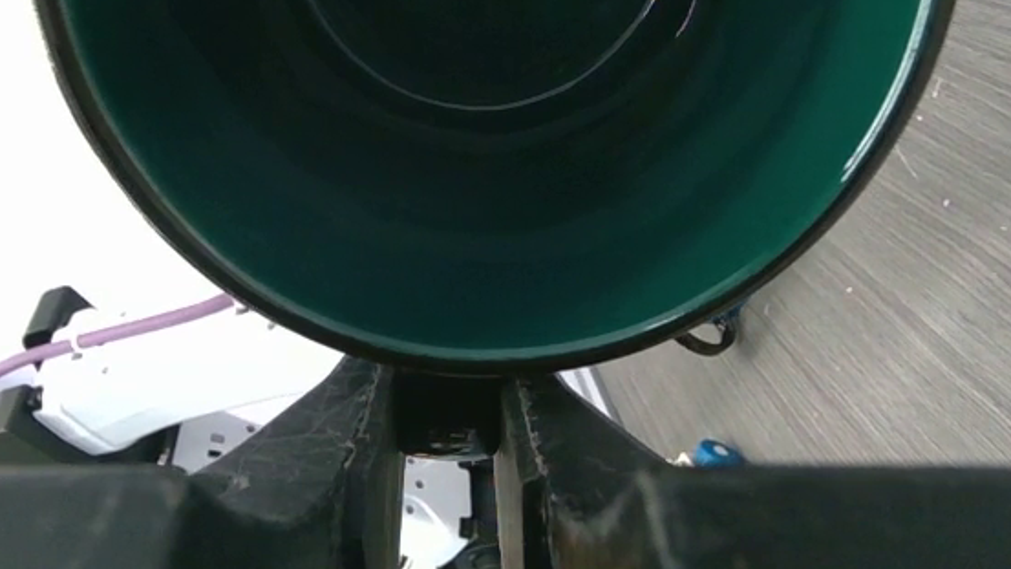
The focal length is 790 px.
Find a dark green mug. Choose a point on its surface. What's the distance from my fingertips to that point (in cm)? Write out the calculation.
Where the fingertips would meet: pixel (451, 334), depth ~ 14.9 cm
Dark green mug: pixel (496, 41), depth ~ 14.3 cm
Forward = object depth - fingertip depth = 14.3 - 14.9 = -0.6 cm
Right of the fingertips ~ 0.8 cm
Down from the fingertips ~ -5.4 cm
Total distance = sqrt(forward**2 + right**2 + down**2) = sqrt((-0.6)**2 + 0.8**2 + (-5.4)**2) = 5.5 cm
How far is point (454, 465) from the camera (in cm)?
53.4
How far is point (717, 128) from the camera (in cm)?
12.0
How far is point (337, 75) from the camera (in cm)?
13.6
